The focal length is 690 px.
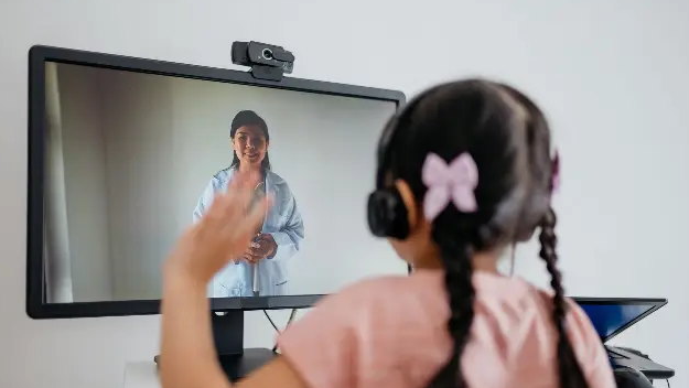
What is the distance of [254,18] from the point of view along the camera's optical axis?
45.3 inches

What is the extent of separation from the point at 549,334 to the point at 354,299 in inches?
6.2

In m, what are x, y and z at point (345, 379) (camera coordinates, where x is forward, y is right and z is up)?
(0.49, 0.00, -0.13)

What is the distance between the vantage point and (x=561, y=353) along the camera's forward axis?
0.53 metres

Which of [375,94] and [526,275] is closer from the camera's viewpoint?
[375,94]

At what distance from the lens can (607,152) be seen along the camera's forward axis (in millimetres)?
1483

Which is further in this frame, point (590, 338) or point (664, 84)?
point (664, 84)

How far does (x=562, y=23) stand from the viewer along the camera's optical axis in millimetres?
1452

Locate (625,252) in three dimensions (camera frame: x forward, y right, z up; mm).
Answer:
(1481, 600, -126)

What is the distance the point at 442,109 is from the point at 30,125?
0.51 m

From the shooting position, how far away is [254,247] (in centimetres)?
91

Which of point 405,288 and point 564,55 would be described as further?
point 564,55

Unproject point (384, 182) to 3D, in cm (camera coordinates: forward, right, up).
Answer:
(55, 3, 1)

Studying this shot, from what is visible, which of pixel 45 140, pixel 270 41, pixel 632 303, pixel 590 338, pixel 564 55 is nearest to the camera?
pixel 590 338

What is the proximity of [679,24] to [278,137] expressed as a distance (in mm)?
1114

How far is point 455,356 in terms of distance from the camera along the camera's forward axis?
480 mm

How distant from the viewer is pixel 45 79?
80cm

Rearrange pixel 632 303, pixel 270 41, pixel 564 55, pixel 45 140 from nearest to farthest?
1. pixel 45 140
2. pixel 632 303
3. pixel 270 41
4. pixel 564 55

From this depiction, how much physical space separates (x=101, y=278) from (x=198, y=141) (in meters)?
0.21

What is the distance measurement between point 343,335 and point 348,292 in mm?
35

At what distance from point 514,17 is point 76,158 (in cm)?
93

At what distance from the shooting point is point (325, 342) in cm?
49

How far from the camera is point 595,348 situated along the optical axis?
0.58 metres
